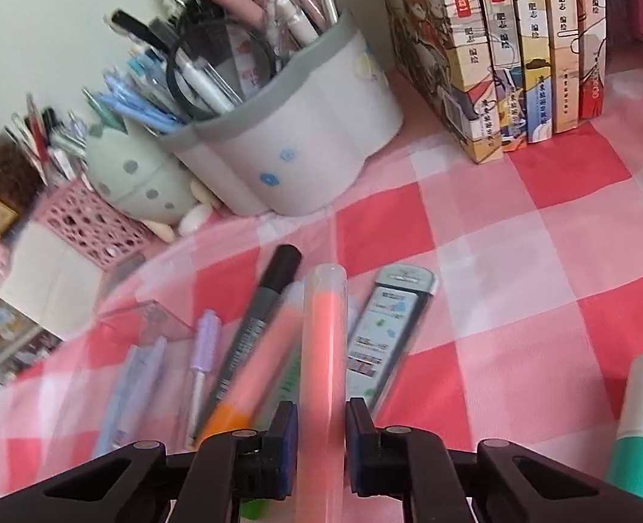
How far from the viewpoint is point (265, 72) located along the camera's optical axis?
0.239 metres

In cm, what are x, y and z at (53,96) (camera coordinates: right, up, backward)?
(-23.9, 15.5, -33.6)

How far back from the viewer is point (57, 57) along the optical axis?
0.311m

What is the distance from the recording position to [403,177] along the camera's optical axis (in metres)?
0.263

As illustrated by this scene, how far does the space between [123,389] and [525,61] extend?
0.301 meters

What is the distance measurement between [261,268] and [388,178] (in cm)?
9.6

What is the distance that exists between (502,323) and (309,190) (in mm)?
141

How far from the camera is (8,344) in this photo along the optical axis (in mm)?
332

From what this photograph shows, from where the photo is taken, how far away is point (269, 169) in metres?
0.257

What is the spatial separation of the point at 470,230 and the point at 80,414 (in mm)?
299

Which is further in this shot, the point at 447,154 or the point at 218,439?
the point at 447,154

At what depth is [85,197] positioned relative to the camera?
1.127 ft

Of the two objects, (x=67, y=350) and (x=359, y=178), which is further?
(x=67, y=350)

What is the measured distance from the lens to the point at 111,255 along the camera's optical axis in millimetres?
400

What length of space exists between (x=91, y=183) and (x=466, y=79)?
0.929 ft

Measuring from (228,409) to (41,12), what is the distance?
1.140 ft

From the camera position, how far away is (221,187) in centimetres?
29.7

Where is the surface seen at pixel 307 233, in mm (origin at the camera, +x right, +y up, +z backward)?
(-8, 18, -279)

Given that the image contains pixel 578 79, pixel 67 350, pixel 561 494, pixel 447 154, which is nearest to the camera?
pixel 561 494

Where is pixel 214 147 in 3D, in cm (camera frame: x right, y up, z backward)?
(-6.2, 6.8, -25.4)

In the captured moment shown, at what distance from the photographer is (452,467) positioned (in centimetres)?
7.5

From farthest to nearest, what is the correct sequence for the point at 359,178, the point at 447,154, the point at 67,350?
the point at 67,350
the point at 359,178
the point at 447,154
